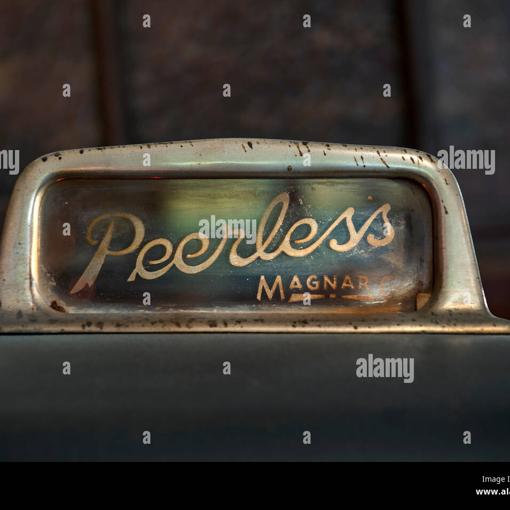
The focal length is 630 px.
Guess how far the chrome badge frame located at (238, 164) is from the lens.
around 23.3 cm

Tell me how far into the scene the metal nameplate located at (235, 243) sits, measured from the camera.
around 23.5 cm

